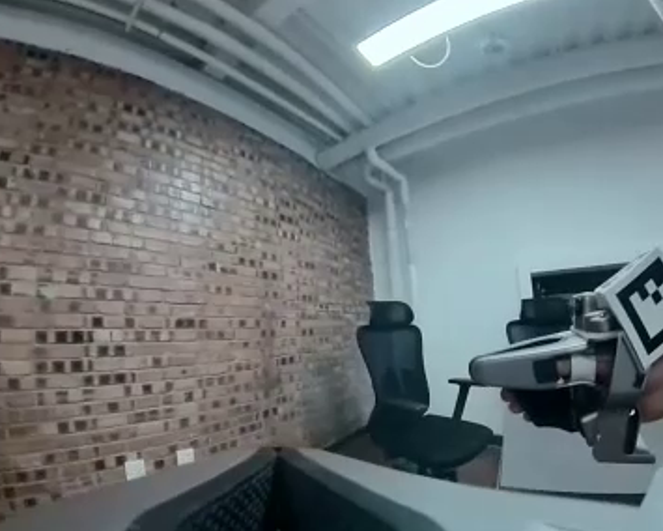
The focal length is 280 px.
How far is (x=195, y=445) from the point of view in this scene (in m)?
1.088

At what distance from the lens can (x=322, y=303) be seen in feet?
6.945

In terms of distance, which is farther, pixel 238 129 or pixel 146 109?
pixel 238 129

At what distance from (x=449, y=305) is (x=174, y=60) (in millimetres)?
2680

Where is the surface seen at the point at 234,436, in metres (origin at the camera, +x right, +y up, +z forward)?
(-0.501, -0.924, 1.280)

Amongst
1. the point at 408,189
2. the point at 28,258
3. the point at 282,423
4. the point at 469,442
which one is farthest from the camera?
the point at 408,189

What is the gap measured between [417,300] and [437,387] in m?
0.777

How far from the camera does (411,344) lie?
172.3 cm

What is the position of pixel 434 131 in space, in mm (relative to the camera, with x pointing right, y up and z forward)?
(821, 1049, 2159)

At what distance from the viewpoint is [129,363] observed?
946 millimetres

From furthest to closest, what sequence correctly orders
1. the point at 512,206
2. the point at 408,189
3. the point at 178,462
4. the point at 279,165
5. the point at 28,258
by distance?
the point at 408,189, the point at 512,206, the point at 279,165, the point at 178,462, the point at 28,258

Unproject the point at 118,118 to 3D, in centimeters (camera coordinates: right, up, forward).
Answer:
(-99.9, 77.1, 108.7)

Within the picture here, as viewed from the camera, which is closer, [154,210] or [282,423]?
[154,210]

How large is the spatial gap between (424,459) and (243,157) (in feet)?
6.389

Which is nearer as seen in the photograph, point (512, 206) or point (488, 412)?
point (488, 412)

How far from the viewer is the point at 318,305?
207.7 centimetres

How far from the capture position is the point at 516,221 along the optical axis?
7.162 feet

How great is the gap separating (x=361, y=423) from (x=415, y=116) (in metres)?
2.556

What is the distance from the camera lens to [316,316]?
2.034 m

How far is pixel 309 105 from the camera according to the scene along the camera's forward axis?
204.2 centimetres

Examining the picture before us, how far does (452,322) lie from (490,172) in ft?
4.320

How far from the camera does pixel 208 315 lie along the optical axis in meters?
1.321

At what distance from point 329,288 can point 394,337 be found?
72.1 centimetres
